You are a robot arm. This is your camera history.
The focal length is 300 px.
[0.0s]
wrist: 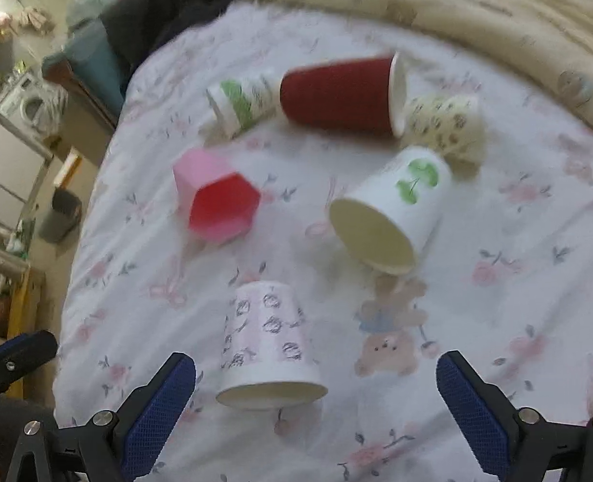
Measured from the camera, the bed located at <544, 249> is 180 millimeters away.
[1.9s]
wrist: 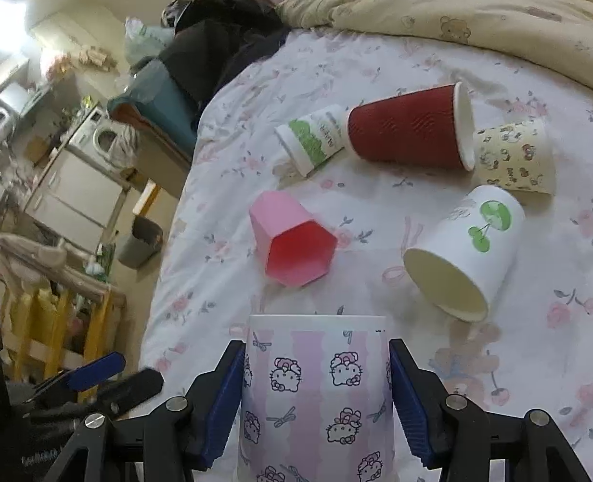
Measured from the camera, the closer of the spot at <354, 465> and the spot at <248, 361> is the spot at <354, 465>.
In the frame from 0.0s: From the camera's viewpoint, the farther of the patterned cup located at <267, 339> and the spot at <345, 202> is the spot at <345, 202>.
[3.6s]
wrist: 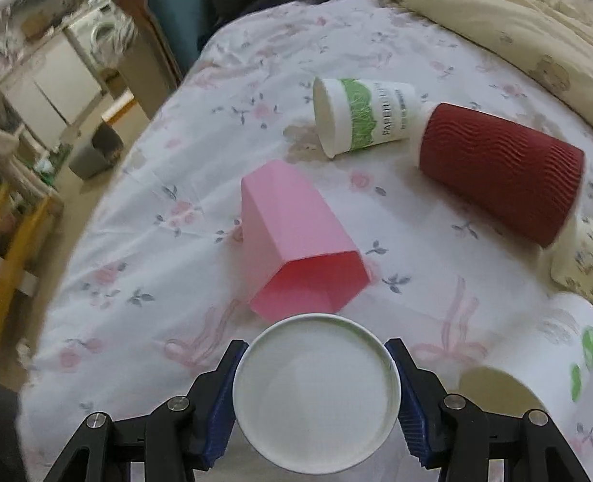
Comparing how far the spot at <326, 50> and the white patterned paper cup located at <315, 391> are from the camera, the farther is the spot at <326, 50>.
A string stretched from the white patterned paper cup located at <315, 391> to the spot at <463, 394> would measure 107 millimeters.
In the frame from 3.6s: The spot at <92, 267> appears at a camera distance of 222 millimeters.
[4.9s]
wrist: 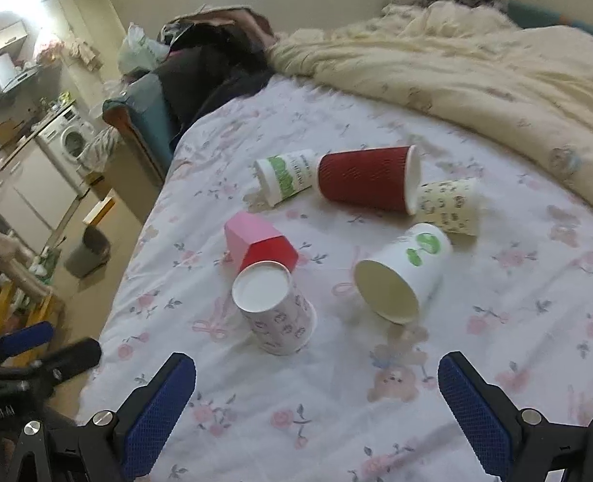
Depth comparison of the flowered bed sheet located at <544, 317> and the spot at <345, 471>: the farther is the flowered bed sheet located at <544, 317>.
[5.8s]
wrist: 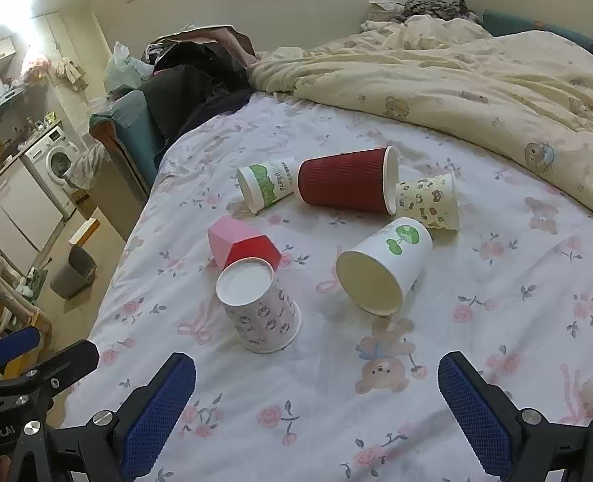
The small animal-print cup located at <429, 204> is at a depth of 296 millimeters.
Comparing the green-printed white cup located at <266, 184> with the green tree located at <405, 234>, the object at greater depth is the green-printed white cup.
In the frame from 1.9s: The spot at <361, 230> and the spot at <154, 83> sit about 559 millimeters from each other.
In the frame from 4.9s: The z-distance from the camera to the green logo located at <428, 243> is 248 millimeters.
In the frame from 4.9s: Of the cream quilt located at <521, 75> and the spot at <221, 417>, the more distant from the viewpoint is the cream quilt located at <521, 75>.
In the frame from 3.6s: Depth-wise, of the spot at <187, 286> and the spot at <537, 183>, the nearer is the spot at <537, 183>.
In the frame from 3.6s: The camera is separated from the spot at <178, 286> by 209 millimeters.
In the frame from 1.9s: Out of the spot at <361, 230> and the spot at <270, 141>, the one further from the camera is the spot at <270, 141>.
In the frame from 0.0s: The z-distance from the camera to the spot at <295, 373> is 145 millimeters.
